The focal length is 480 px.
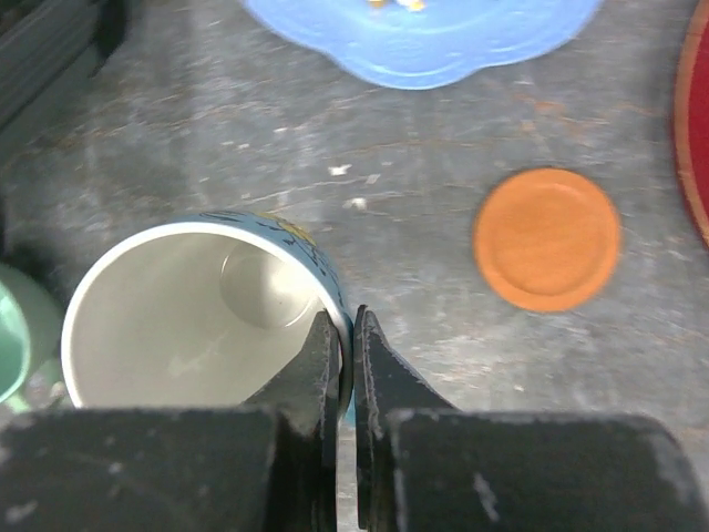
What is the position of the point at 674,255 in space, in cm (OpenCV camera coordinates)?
(20.1, -0.7, 29.9)

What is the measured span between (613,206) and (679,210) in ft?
0.133

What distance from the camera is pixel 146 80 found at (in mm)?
317

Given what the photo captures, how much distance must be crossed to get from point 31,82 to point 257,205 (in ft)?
0.451

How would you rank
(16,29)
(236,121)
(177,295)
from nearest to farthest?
(177,295) < (16,29) < (236,121)

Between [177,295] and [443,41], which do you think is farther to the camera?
[443,41]

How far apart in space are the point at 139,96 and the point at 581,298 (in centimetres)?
31.6

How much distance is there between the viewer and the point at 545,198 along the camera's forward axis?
0.297 m

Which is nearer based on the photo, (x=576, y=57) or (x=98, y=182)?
(x=576, y=57)

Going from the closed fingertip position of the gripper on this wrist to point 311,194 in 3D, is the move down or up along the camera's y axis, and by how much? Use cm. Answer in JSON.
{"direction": "up", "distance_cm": 6.4}

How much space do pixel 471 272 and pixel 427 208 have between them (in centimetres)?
5.0

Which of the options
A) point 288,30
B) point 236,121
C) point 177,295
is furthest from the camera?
point 236,121

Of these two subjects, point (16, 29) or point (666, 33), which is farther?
point (666, 33)

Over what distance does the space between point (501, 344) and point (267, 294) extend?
17.6cm

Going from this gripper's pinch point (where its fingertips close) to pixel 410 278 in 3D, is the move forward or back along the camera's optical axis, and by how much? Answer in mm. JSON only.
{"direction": "forward", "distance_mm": 163}

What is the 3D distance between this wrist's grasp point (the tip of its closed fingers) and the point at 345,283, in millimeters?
166

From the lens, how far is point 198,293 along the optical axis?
183 mm

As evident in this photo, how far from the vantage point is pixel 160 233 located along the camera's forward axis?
0.123 meters

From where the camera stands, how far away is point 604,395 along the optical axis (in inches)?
12.13

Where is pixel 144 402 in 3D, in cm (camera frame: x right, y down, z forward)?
(-6.6, 4.3, 15.0)

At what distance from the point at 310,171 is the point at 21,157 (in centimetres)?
20.1

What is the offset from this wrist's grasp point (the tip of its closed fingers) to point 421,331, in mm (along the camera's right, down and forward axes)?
(46, 26, 165)

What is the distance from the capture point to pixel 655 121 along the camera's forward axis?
29.5cm

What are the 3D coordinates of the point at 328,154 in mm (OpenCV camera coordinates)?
(-17, -72, 311)

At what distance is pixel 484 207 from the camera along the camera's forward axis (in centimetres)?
30.3

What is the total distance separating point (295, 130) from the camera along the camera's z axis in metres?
0.311

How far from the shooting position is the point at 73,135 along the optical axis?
1.059ft
